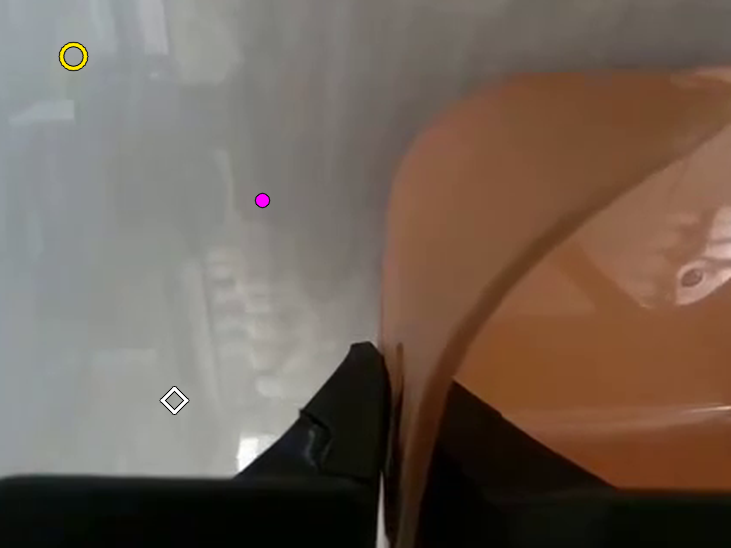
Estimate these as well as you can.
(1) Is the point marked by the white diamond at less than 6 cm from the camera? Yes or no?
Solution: No
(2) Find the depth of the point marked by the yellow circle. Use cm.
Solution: 9.8 cm
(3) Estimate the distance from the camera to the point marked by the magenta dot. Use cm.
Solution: 11.6 cm
